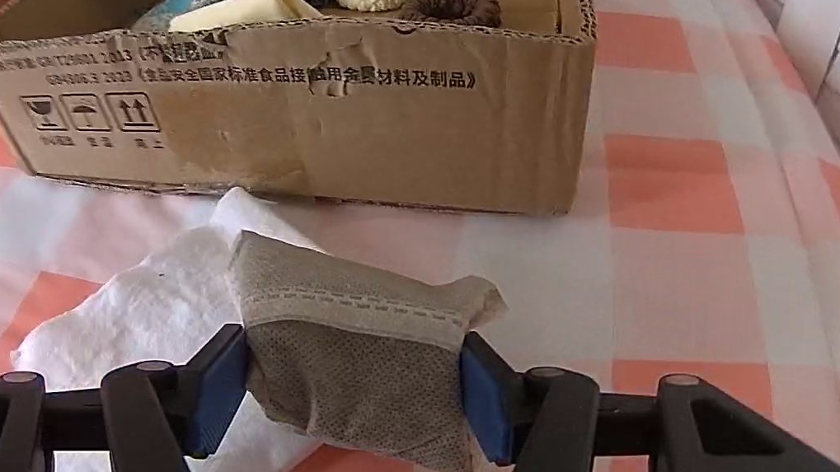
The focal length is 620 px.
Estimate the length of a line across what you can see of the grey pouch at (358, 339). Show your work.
Actual span ≈ 4.2 cm
Endpoints: (338, 446), (372, 267)
Apparent span = √((372 − 338)² + (446 − 267)²) = 182 px
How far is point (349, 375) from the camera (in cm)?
13.0
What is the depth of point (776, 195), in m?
0.22
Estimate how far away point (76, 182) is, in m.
0.27
